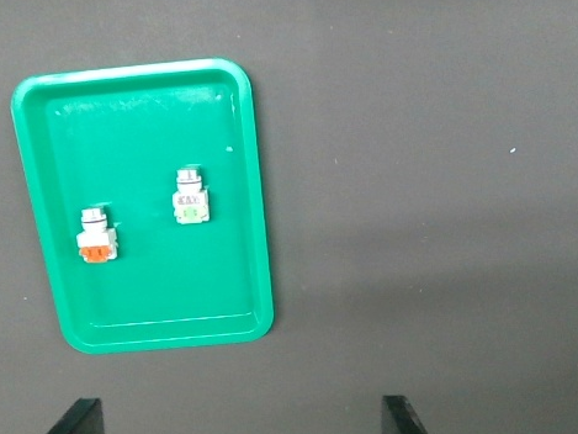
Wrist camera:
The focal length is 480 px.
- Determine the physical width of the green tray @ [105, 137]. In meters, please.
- 0.260 meters
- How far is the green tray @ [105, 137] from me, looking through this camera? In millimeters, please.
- 550 millimeters
